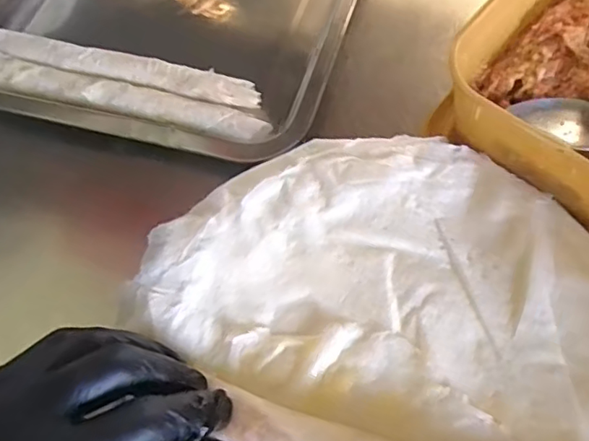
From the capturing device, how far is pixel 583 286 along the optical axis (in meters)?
0.26

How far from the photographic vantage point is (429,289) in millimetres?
276

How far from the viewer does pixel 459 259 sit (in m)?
0.28

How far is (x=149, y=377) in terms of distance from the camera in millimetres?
239

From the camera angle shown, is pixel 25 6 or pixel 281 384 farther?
pixel 25 6

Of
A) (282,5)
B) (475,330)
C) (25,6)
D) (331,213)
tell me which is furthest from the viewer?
(25,6)

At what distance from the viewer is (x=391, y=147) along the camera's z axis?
0.30 meters

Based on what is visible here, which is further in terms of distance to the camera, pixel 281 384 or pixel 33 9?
pixel 33 9

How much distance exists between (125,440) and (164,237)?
0.11 metres

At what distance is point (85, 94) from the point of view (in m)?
0.37

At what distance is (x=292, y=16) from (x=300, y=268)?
209mm

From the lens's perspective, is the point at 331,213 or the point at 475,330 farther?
the point at 331,213

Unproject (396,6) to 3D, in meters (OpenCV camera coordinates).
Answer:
(0.074, -0.156, 0.386)

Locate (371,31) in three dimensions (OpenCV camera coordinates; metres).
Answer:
(0.054, -0.133, 0.375)

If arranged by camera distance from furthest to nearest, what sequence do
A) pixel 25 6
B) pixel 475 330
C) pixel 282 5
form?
pixel 25 6, pixel 282 5, pixel 475 330

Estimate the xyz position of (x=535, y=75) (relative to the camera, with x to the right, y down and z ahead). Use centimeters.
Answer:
(13.6, -8.1, 29.6)

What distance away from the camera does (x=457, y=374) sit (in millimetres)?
259

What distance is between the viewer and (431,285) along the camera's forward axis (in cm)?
27.6

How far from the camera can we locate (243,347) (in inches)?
11.11

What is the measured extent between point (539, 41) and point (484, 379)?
0.630ft

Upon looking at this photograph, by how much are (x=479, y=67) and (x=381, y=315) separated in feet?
0.51

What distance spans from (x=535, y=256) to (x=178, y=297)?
0.585 feet
